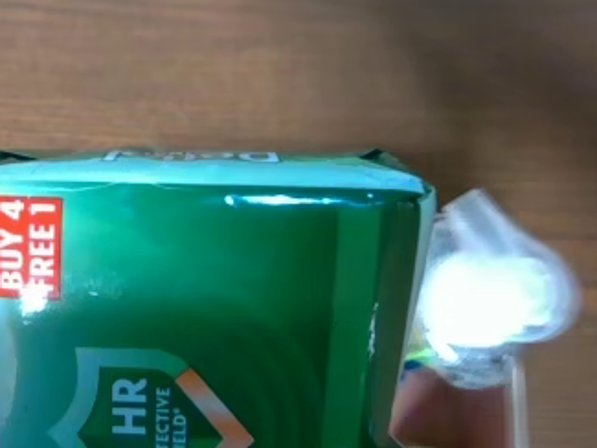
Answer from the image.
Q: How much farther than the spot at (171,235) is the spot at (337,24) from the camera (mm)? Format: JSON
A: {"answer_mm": 346}
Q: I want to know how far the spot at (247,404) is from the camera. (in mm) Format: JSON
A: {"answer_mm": 65}
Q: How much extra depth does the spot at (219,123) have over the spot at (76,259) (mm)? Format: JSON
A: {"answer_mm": 336}
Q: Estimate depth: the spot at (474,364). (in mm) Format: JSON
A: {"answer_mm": 274}
